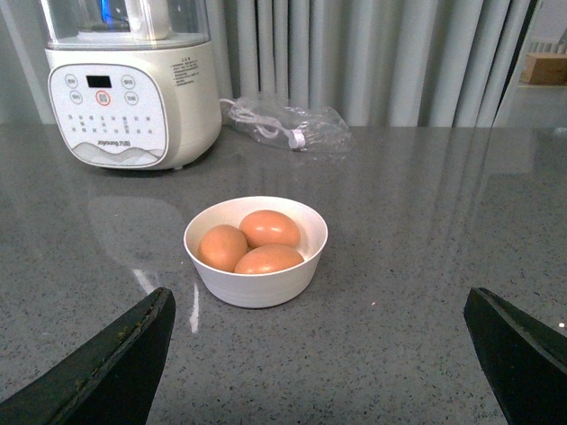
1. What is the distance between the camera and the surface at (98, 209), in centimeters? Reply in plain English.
As far as I can tell, the surface at (98, 209) is 43.1cm from the camera.
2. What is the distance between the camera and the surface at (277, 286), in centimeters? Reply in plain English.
As far as I can tell, the surface at (277, 286) is 26.3cm from the camera.
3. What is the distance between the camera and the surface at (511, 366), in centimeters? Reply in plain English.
As far as I can tell, the surface at (511, 366) is 8.1cm from the camera.
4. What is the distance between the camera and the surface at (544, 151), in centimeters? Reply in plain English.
As far as I can tell, the surface at (544, 151) is 58.9cm from the camera.
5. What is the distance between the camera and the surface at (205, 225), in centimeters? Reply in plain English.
As far as I can tell, the surface at (205, 225) is 32.1cm from the camera.
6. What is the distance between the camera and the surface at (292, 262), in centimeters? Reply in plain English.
As far as I can tell, the surface at (292, 262) is 27.4cm from the camera.
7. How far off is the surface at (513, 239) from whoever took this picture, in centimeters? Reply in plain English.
The depth of the surface at (513, 239) is 36.8cm.
